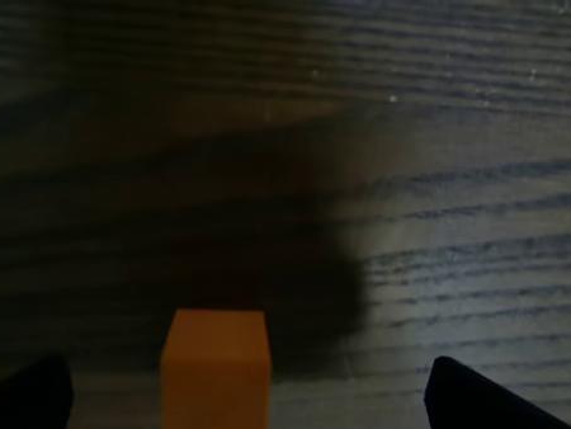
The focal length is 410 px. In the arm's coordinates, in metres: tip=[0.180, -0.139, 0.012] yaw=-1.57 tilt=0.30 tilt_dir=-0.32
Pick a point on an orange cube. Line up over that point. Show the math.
Orange cube: at (215, 378)
Where the gripper would land: (244, 381)
Error right in the picture ≈ -0.007 m
Error up in the picture ≈ 0.003 m
Picture right, in the arm's axes = (cos(yaw), sin(yaw)) = (cos(-1.57), sin(-1.57)) = (0.001, -1.000)
Picture up, in the arm's axes = (-sin(yaw), cos(yaw)) = (1.000, 0.001)
Move = error right · picture right + error up · picture up = -0.007 · (0.001, -1.000) + 0.003 · (1.000, 0.001) = (0.003, 0.007) m
New position = tip + move = (0.180, -0.139) + (0.003, 0.007) = (0.183, -0.132) m
Distance to move = √(0.003² + 0.007²) = 0.008 m
Lined up before the move (within 0.02 m)? 0.008 < 0.02, so yes
